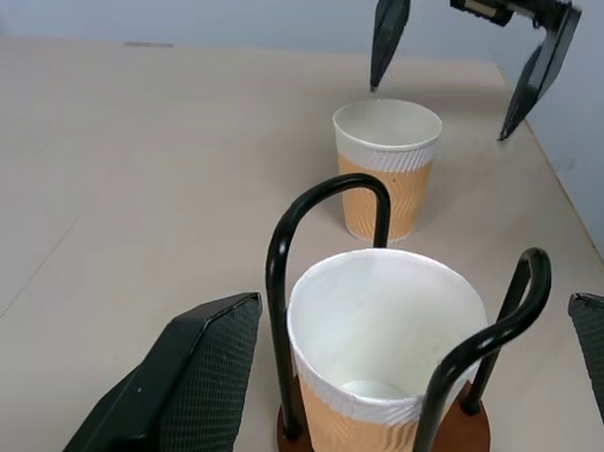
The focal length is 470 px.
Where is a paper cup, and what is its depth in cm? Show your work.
Pixel: (374, 314)
Opposite edges: (313, 445), (418, 256)
Size in the image = √((418 − 313)² + (445 − 256)²) = 216 px
Real size ≈ 9.3 cm
Distance = focal length × real size ÷ size in the image = 470 × 9.3 ÷ 216 = 20.2 cm
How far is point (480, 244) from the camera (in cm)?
34.7
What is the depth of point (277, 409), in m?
0.244
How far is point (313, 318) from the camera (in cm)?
19.7
